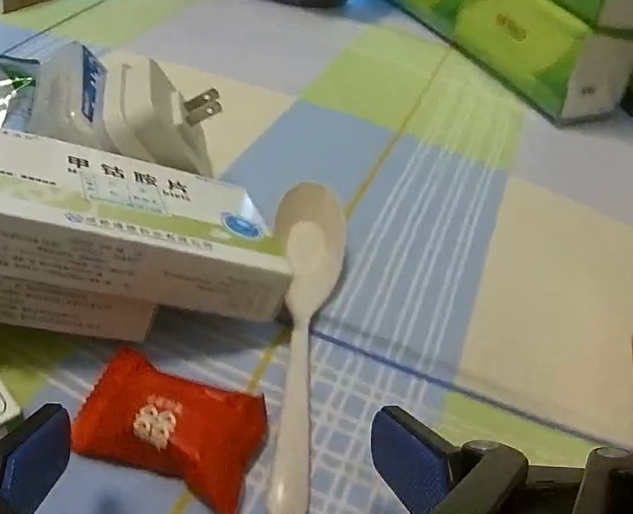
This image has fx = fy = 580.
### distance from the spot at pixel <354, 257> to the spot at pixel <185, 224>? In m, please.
0.095 m

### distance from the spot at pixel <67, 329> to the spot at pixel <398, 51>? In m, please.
0.370 m

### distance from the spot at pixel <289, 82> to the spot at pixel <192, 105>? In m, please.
0.146 m

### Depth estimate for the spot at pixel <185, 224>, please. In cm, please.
21.9 cm

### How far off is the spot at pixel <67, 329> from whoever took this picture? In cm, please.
20.4 cm

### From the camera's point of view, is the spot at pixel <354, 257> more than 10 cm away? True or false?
True

